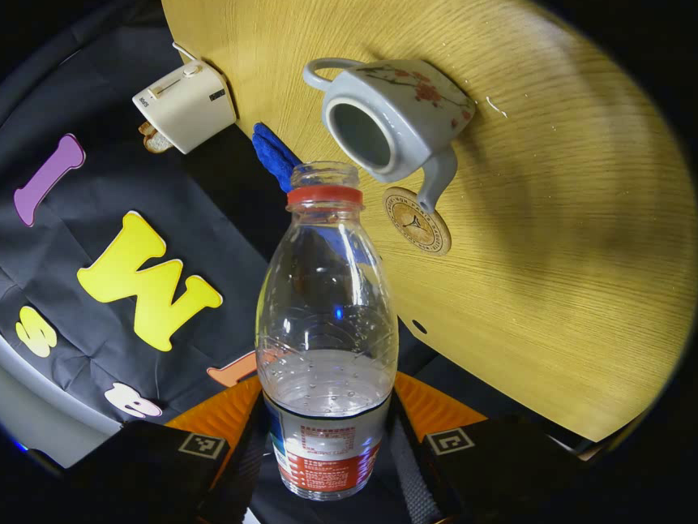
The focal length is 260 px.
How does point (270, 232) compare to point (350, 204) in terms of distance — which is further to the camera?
point (270, 232)

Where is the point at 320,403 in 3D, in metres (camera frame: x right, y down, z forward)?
(-0.009, 0.057, 0.079)

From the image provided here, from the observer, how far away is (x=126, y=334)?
49.5cm

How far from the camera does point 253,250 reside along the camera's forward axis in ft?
1.865

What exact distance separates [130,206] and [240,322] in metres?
0.441

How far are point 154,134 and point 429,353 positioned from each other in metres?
1.008

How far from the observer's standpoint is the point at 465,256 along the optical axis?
0.850ft

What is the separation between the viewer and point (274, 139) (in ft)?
1.307

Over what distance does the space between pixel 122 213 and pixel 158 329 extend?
1.170 ft

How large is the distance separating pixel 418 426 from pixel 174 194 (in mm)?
638

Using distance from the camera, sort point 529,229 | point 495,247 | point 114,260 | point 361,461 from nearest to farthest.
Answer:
point 361,461 < point 529,229 < point 495,247 < point 114,260

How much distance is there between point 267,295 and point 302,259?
0.068ft

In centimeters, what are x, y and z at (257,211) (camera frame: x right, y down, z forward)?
(-20.7, -13.3, 55.5)

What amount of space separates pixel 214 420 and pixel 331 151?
34.6 cm

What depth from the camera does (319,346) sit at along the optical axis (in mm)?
81

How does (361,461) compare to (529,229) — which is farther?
(529,229)

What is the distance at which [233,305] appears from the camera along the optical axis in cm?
58.7

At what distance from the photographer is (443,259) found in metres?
0.302

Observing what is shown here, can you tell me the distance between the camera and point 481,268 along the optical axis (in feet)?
0.817

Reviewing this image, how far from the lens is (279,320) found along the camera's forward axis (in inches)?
3.32

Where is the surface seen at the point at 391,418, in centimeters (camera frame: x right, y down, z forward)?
(2.1, 7.8, 9.4)

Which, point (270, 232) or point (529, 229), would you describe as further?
point (270, 232)

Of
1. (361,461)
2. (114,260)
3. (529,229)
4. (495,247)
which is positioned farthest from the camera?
(114,260)
